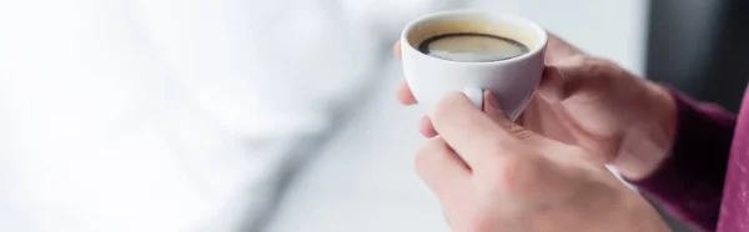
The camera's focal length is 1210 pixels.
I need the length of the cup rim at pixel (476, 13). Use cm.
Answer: 8.8 centimetres, roughly.
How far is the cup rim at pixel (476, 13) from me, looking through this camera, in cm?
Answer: About 75.9 centimetres from the camera.
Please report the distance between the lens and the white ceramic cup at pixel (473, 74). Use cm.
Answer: It's about 67.4 centimetres away.
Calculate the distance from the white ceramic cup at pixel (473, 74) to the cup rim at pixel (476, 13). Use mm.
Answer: ~95 millimetres
